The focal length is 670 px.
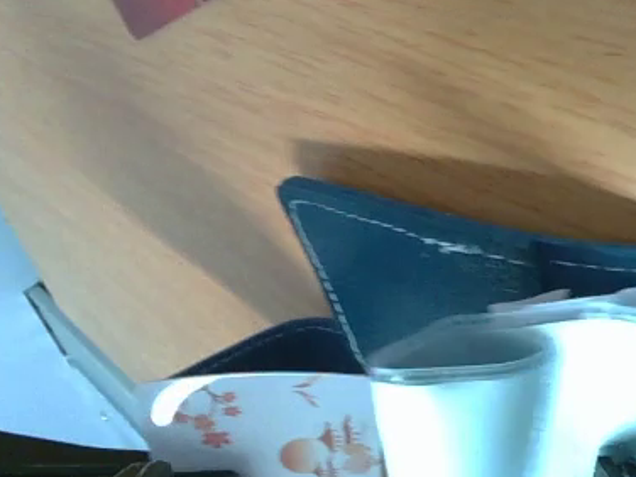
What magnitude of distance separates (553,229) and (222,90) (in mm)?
75

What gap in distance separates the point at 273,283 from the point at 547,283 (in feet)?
0.308

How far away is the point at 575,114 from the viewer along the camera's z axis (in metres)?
0.075

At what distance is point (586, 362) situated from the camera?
0.079m

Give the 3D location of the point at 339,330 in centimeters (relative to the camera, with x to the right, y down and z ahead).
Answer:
(0.5, 2.1, 15.0)

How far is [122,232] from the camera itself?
0.825 feet

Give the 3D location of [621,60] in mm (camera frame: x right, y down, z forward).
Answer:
(32, -19, 67)

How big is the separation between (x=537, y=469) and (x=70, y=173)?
0.219 meters

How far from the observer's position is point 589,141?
0.075 meters

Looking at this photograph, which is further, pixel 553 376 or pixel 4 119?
pixel 4 119

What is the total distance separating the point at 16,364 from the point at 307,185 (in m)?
0.554

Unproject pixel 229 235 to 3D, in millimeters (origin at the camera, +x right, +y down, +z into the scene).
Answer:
(-23, -1, 175)

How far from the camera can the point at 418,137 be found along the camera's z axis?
9.8 cm

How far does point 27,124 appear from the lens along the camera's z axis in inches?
10.51

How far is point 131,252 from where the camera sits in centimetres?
25.9

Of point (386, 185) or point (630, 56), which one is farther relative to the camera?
point (386, 185)

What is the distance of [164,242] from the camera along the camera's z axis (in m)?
0.219

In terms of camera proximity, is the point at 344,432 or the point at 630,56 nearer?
the point at 630,56

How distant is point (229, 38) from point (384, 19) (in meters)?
0.041

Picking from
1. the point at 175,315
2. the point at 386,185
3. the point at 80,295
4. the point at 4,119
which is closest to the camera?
the point at 386,185

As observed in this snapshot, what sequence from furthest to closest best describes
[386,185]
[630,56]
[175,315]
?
1. [175,315]
2. [386,185]
3. [630,56]

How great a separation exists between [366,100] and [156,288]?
6.96 inches

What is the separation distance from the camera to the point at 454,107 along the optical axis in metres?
0.089
